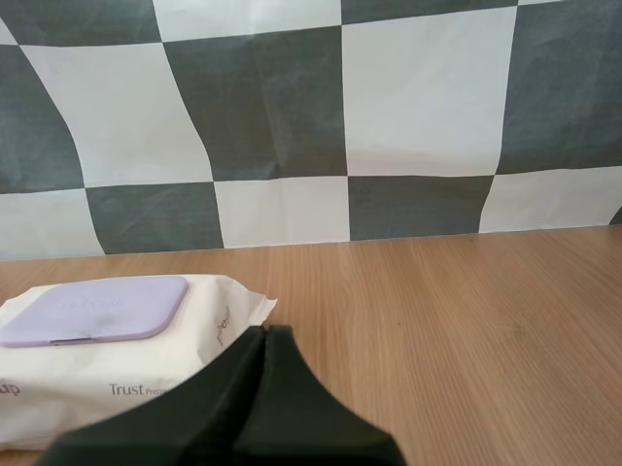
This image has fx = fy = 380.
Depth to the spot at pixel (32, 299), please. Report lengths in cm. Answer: About 25.6 cm.
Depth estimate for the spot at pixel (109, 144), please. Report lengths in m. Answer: About 0.416 m.
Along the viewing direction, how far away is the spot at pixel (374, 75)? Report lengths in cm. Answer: About 35.0 cm.
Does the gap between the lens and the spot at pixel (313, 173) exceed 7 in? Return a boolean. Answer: True
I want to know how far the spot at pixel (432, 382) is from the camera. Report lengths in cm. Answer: About 27.1 cm.
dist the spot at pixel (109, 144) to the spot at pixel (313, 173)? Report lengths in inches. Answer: About 9.0 in.
